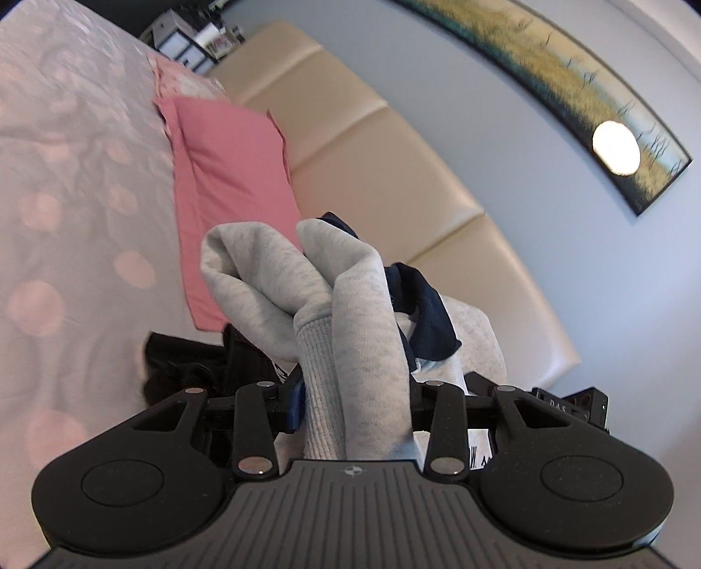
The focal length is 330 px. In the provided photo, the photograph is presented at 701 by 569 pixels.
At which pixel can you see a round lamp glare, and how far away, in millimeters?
(616, 147), 662 millimeters

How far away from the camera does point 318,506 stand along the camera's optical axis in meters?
0.049

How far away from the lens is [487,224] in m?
0.776

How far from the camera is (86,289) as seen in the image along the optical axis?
0.298 m

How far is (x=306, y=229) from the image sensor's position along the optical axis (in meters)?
0.150

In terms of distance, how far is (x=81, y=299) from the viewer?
0.934ft

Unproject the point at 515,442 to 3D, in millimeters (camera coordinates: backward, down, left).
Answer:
(-62, 34, -37)

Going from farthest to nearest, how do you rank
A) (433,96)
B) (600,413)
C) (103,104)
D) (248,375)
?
(433,96) → (103,104) → (248,375) → (600,413)

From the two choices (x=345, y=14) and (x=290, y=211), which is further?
(x=345, y=14)

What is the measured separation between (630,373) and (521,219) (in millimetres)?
559

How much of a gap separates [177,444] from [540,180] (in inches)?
39.71

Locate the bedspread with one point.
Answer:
(65,218)

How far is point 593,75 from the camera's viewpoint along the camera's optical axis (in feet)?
2.351

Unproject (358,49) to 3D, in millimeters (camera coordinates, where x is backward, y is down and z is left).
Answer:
(-1065, -984, -20)

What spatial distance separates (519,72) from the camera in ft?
2.722

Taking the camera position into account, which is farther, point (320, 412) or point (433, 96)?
point (433, 96)

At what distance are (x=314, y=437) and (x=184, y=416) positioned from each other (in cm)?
4.9

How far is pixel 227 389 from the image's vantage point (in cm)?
30.4

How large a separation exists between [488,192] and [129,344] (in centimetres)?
90.9
